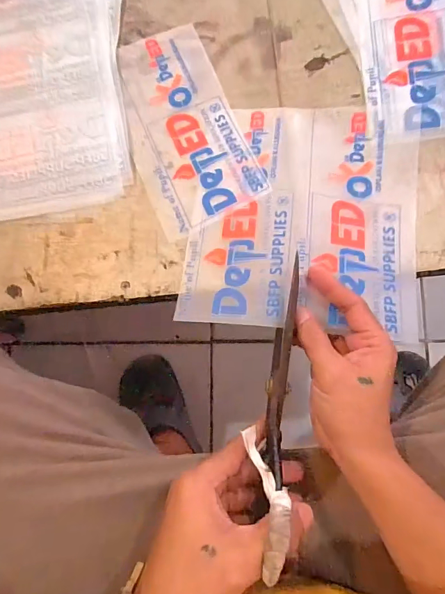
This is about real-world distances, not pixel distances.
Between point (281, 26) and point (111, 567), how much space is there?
55.3cm

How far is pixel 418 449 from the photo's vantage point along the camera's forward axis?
0.321 meters

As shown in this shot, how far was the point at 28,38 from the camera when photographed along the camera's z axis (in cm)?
43.1

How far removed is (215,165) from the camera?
39.5 centimetres

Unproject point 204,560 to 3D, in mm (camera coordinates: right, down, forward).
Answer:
(-11, 164, 241)

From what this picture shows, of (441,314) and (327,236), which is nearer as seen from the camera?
(327,236)

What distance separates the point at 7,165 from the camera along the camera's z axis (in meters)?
0.404

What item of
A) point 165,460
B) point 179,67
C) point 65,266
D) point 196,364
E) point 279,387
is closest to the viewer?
point 279,387

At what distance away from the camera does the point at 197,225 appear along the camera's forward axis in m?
0.383

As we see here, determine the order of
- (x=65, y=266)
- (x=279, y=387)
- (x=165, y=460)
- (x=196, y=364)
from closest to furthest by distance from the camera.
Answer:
(x=279, y=387)
(x=165, y=460)
(x=65, y=266)
(x=196, y=364)

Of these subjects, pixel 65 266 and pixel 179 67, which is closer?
pixel 65 266

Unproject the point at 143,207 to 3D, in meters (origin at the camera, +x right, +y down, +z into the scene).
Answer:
(-0.080, -0.091, 0.392)

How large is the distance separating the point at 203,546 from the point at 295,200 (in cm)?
28.8

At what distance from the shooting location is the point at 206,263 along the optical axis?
365 millimetres

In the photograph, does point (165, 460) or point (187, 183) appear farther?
point (187, 183)

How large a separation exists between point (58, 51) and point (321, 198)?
332mm

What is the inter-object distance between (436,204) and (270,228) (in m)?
0.159

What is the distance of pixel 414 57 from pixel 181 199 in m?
0.272

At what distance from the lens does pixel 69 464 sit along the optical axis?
1.042ft

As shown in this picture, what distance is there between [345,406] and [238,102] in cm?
32.4

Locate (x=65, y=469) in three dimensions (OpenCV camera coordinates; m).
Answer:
(-0.128, 0.140, 0.315)

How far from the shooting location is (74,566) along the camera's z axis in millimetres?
318

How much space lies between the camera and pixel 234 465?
284 millimetres
